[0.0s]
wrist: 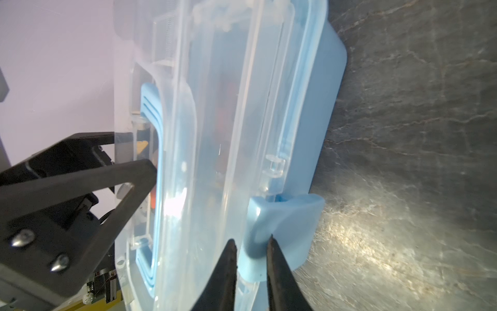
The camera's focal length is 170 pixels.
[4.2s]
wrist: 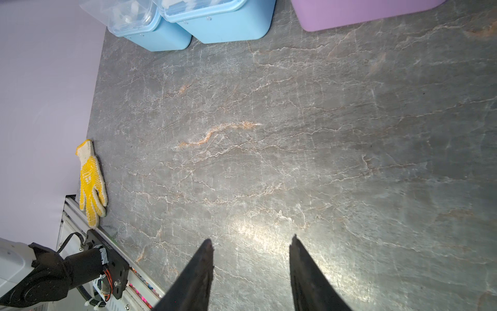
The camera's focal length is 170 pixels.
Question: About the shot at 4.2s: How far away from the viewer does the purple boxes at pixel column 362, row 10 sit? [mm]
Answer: 176

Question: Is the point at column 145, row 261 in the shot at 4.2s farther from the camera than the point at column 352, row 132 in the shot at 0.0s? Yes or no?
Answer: yes

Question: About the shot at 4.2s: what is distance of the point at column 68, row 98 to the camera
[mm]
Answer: 522

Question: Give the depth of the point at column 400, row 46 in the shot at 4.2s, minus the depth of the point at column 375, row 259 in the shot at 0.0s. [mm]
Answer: 47

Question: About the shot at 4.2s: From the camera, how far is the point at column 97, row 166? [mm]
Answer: 460

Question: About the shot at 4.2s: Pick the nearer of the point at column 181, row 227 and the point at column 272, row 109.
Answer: point at column 272, row 109

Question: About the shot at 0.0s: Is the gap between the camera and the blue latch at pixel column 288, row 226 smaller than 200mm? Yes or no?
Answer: yes

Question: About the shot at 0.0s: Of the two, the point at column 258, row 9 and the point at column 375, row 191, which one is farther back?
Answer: point at column 375, row 191

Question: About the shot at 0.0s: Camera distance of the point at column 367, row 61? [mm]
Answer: 129

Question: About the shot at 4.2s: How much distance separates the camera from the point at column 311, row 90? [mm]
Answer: 216

